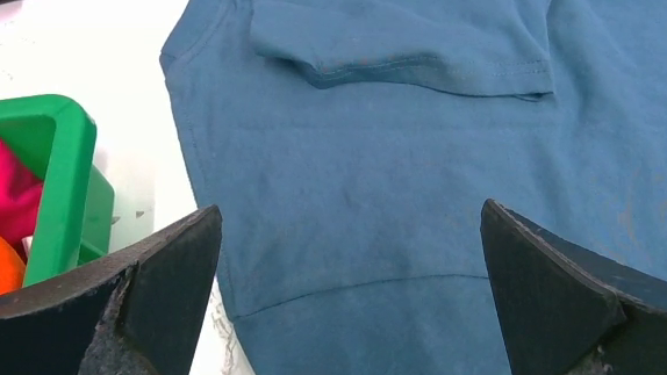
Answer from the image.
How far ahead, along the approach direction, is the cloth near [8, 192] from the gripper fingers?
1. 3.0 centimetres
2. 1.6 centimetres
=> 1
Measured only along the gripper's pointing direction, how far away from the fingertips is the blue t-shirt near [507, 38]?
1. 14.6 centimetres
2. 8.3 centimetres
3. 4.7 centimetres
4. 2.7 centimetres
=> 1
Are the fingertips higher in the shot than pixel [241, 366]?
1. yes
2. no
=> 1
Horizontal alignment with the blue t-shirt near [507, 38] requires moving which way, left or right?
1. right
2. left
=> 1
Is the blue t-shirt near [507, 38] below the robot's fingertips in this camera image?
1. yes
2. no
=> 2
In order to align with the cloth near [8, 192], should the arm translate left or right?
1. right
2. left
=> 2
